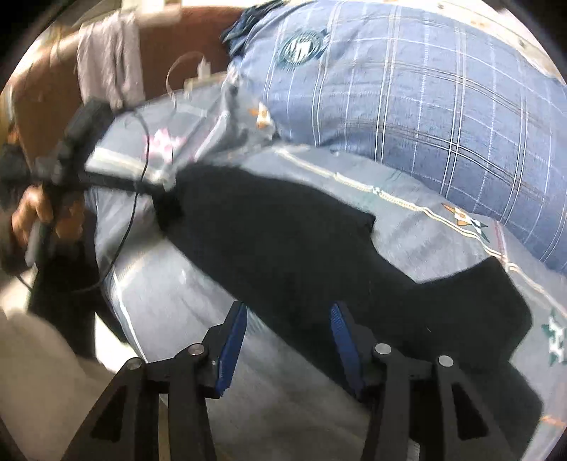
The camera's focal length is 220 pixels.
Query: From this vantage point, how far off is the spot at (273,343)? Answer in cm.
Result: 15.0 cm
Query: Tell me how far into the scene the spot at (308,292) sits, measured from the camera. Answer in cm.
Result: 16.4 cm
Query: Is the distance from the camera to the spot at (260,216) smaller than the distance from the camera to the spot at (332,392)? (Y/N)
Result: N
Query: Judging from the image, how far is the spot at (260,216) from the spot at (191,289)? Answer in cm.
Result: 9.9 cm
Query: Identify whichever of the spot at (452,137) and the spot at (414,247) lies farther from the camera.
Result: the spot at (452,137)
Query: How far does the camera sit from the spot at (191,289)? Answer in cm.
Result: 19.2 cm
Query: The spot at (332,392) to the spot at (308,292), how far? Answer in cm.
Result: 7.7 cm
